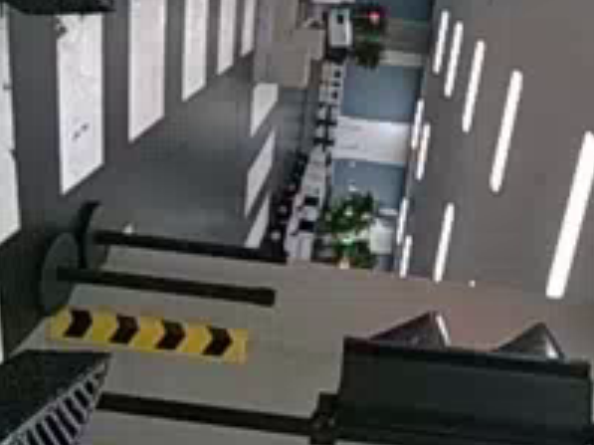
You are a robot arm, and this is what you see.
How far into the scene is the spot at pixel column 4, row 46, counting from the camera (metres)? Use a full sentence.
The distance between the lens and the spot at pixel column 4, row 46 is 2.06 metres.
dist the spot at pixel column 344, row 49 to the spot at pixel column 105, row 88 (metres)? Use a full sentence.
The spot at pixel column 105, row 88 lies at a distance from the spot at pixel column 344, row 49 of about 11.49 metres.
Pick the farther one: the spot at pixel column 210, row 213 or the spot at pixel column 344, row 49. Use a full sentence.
Measured from the camera, the farther of the spot at pixel column 210, row 213 and the spot at pixel column 344, row 49 is the spot at pixel column 344, row 49.
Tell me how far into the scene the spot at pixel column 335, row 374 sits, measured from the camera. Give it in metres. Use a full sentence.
Measured from the camera, the spot at pixel column 335, row 374 is 2.64 metres away.
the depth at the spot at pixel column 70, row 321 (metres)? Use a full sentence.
The spot at pixel column 70, row 321 sits 2.70 metres from the camera.
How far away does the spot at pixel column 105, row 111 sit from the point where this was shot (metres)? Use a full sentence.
From the lens, the spot at pixel column 105, row 111 is about 2.97 metres away.
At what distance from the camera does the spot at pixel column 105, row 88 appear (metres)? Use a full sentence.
The spot at pixel column 105, row 88 appears at a camera distance of 2.92 metres.
